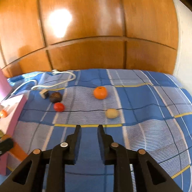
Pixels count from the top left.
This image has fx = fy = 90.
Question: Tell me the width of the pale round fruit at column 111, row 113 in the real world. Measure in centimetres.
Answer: Edge to edge, the pale round fruit at column 111, row 113 spans 2.3 centimetres.

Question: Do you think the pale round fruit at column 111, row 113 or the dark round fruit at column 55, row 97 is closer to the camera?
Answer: In this photo, of the pale round fruit at column 111, row 113 and the dark round fruit at column 55, row 97, the one closer to the camera is the pale round fruit.

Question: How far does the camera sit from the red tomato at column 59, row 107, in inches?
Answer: Measured from the camera, the red tomato at column 59, row 107 is 9.4 inches away.

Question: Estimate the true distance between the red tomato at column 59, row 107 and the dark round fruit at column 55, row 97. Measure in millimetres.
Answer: The distance from the red tomato at column 59, row 107 to the dark round fruit at column 55, row 97 is 49 millimetres.

